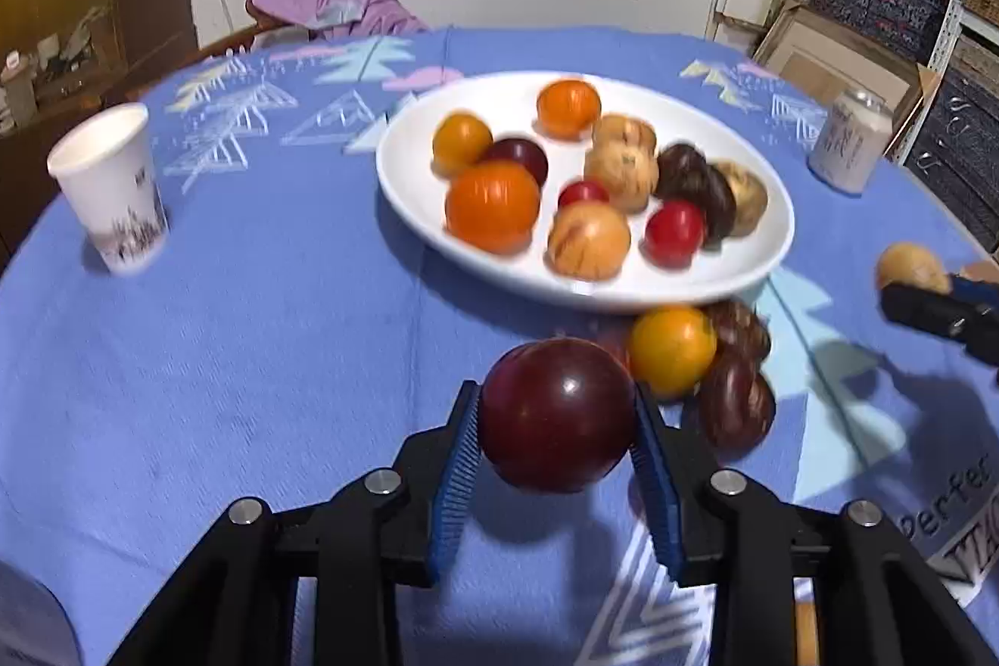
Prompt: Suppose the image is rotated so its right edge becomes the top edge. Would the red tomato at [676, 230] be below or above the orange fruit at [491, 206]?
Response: above

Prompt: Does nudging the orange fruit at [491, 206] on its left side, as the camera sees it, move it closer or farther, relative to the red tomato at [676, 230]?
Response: closer

